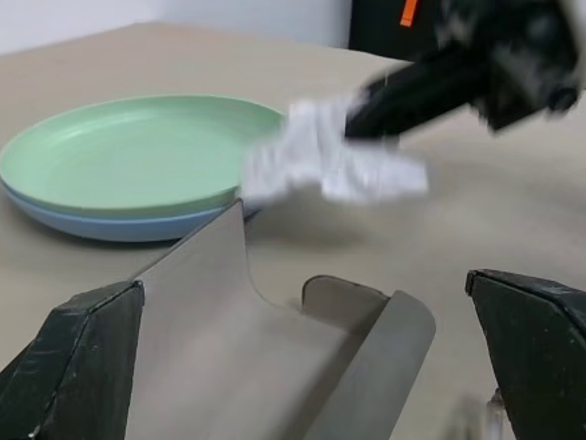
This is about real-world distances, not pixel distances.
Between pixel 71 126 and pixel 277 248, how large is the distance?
23.0 centimetres

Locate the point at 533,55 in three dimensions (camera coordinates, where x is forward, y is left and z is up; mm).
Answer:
(234, -102, 70)

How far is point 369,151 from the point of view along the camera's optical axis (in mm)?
266

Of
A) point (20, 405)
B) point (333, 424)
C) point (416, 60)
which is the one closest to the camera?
point (20, 405)

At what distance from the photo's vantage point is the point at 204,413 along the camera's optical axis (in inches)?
7.44

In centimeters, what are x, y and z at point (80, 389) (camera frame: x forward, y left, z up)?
(6.6, 2.8, -2.2)

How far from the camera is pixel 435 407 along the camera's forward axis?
0.197 m

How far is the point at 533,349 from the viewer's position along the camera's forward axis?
8.3 cm

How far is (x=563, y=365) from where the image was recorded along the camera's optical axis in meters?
0.075

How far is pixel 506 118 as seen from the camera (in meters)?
0.257

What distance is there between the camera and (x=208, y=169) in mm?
370

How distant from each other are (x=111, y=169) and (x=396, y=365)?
26.2cm

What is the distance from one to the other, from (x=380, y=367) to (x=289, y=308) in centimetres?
6.8

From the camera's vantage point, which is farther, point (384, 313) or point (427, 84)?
point (427, 84)

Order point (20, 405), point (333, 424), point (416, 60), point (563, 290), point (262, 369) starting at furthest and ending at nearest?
point (416, 60) → point (262, 369) → point (333, 424) → point (563, 290) → point (20, 405)

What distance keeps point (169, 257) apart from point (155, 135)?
0.824 feet

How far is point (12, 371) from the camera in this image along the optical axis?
2.49 inches

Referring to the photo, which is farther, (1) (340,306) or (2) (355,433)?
(1) (340,306)

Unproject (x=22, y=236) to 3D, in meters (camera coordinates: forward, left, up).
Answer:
(0.286, 0.153, -0.009)

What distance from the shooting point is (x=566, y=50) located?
230 millimetres

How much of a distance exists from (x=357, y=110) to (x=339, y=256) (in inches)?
2.97

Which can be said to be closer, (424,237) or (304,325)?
(304,325)
